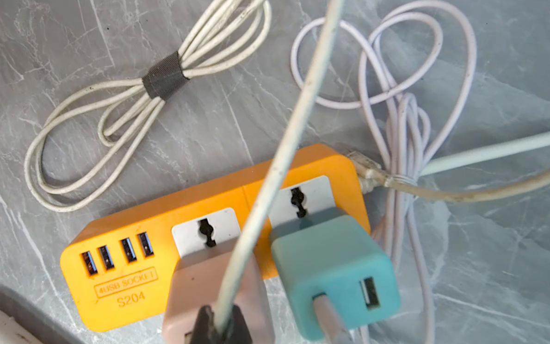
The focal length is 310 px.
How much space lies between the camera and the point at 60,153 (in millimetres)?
193

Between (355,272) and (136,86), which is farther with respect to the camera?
(136,86)

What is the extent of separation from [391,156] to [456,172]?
0.04 m

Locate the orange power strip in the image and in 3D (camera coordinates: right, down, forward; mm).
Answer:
(132, 281), at (-76, 54, 158)

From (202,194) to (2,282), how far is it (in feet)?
0.51

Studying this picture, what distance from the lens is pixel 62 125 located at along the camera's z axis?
0.20 m

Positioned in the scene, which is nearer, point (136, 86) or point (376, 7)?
point (136, 86)

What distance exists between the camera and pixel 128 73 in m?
0.20

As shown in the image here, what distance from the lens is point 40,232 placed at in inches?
7.42

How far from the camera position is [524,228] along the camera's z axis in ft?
0.70

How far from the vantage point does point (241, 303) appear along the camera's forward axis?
0.12m

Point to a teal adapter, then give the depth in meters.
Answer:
(333, 273), 0.126 meters

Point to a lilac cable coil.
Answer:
[400, 130]

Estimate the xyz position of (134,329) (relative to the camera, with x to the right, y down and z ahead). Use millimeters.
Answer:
(-89, 92, 190)

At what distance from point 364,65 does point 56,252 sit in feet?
0.77

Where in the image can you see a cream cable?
(300, 117)

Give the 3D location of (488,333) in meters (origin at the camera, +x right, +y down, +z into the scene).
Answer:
(0.116, 0.083, 0.207)

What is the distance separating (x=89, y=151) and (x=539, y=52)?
0.30 metres

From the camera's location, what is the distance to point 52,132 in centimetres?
19.4

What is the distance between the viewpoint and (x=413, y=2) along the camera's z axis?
0.720 ft

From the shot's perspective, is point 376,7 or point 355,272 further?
point 376,7
